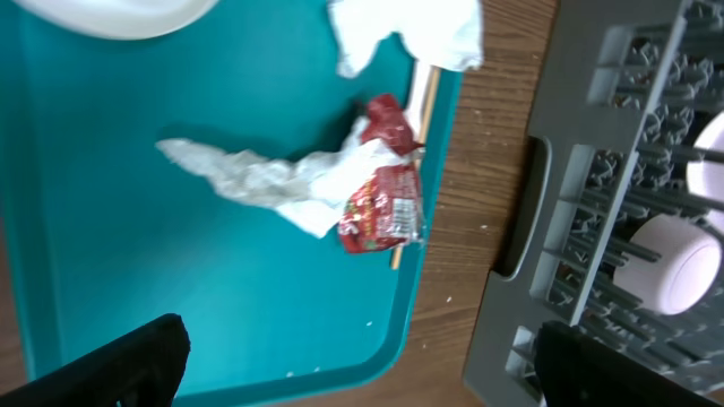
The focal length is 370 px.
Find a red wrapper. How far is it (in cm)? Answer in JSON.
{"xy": [380, 224], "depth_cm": 30.6}
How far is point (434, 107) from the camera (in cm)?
31.2
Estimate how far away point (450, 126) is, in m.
0.316
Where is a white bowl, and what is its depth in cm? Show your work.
Position in the image: (670, 283)
Opposite edges: (648, 307), (690, 223)
Size in the image = √((690 − 648)² + (307 − 223)²) = 94 px
Actual size ≈ 10.3 cm
Distance from the camera = focal length × actual size ÷ size in the image = 370 × 10.3 ÷ 94 = 40.5 cm
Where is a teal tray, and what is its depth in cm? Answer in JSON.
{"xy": [137, 249], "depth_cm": 26.2}
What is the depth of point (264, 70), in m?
0.256
